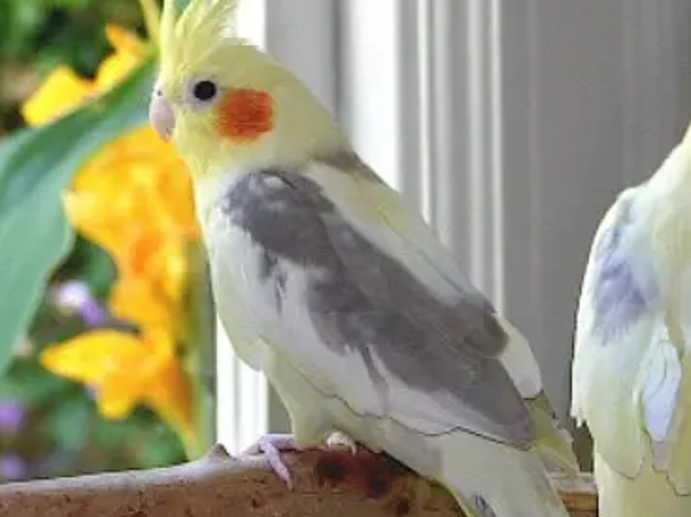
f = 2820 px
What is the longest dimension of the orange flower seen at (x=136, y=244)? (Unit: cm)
15.7 cm.
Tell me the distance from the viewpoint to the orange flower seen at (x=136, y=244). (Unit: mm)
1028 mm.
